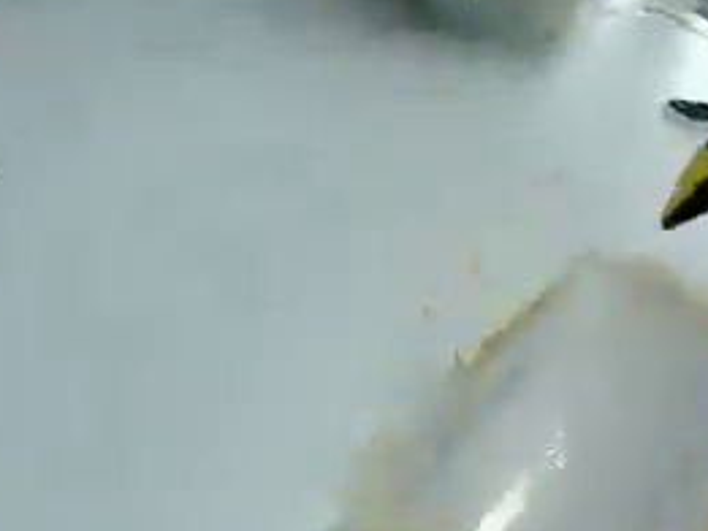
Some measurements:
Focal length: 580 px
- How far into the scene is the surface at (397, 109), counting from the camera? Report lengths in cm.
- 47.9 cm.
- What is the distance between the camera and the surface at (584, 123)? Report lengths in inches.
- 21.1 in.
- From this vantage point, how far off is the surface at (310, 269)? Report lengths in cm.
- 31.6 cm.
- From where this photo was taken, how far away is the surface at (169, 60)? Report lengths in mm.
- 511 mm.
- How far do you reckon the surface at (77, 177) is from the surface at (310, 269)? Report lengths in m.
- 0.186 m.
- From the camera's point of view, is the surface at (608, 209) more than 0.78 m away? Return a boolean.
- False
